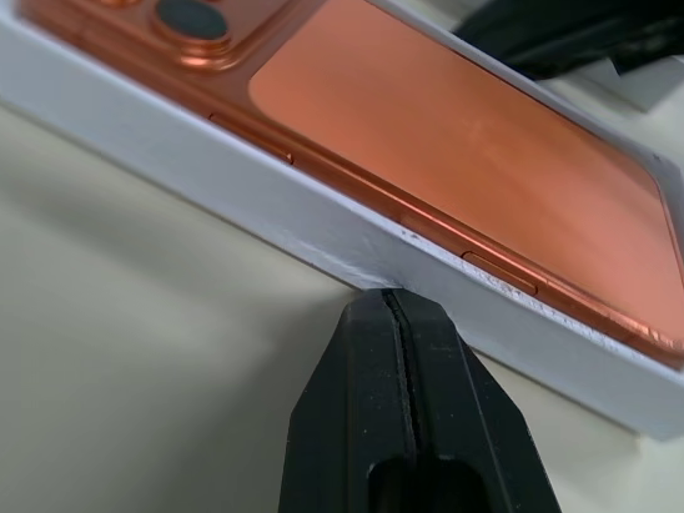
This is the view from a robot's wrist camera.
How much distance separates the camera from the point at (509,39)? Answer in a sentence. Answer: Along the camera's viewing axis, the point at (509,39) is 15.0 centimeters out.
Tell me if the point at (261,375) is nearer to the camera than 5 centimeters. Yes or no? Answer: No
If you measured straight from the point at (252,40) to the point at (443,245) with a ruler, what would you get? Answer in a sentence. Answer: The estimated distance from the point at (443,245) to the point at (252,40) is 5.8 centimeters.
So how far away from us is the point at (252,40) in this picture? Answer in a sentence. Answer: Along the camera's viewing axis, the point at (252,40) is 10.2 centimeters out.
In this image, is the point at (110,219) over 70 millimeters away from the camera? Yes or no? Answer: Yes
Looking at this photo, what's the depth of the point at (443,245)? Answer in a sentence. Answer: The z-distance from the camera to the point at (443,245) is 9.5 centimeters.
